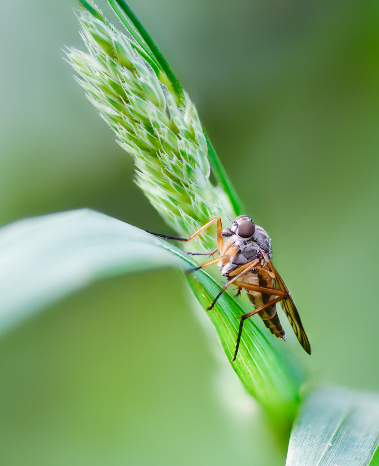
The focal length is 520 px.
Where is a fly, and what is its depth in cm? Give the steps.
Location: (251, 275)
Endpoints: (212, 219), (308, 354)
Size in pixels = sqrt((308 - 212)**2 + (354 - 219)**2) = 166 px
Physical size ~ 1.6 cm
Distance = focal length * physical size / size in pixels = 520 * 1.6 / 166 = 5.0 cm
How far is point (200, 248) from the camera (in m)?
0.05
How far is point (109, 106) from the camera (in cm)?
4.5
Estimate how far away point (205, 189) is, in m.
0.05
